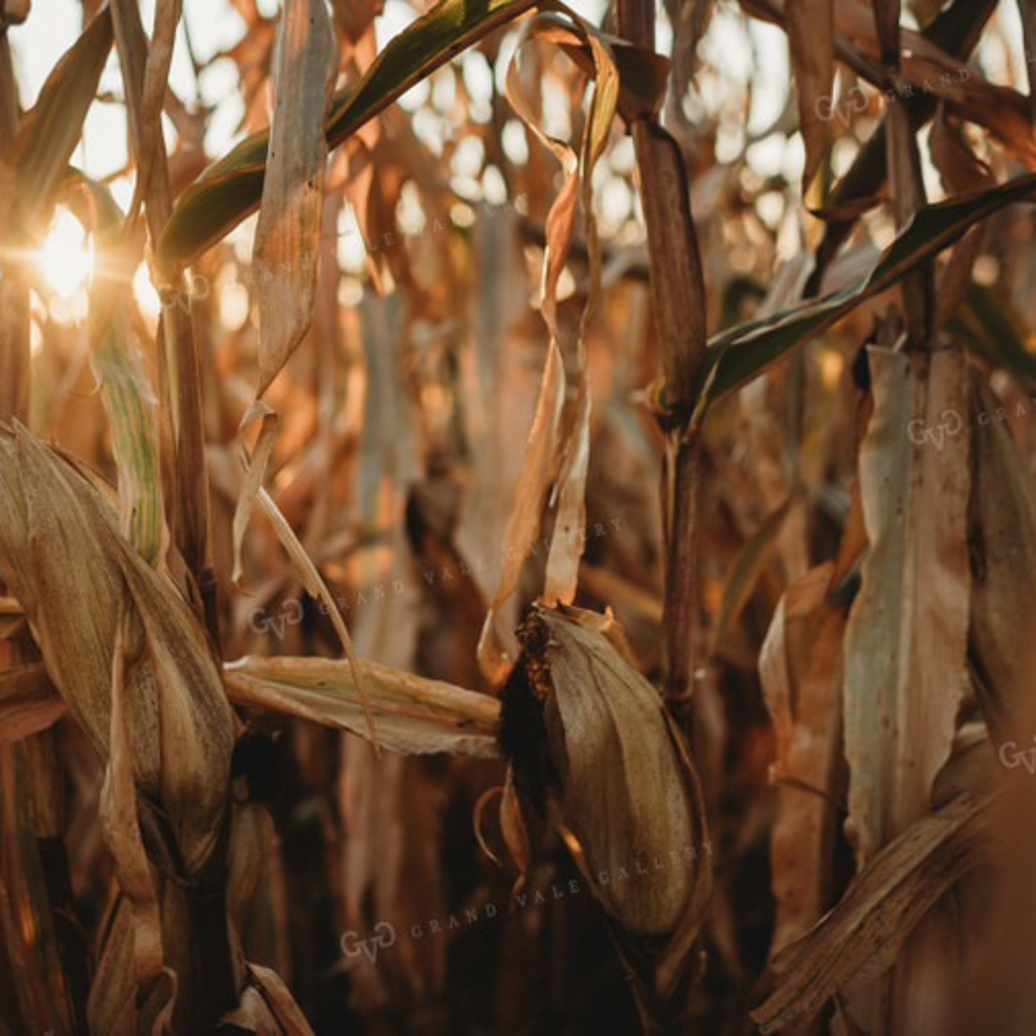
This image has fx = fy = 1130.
The picture puts the corn husk at pixel x=82, y=617 at a depth of 57 cm.
The dried corn leaf at pixel x=905, y=596 is at a depth of 66 cm.
Looking through the camera, the green leaf at pixel x=893, y=263 is about 62 cm away.
In the real scene, the corn husk at pixel x=82, y=617 and the dried corn leaf at pixel x=905, y=596 are separated by 47 cm, point to point.
The camera is separated from pixel x=154, y=797 by 56 cm.
Pixel x=682, y=885 has a depth from the camera of 59 cm.
Pixel x=648, y=783 sits 59 cm from the camera.
Pixel x=299, y=66 is at a depth of 55 cm.
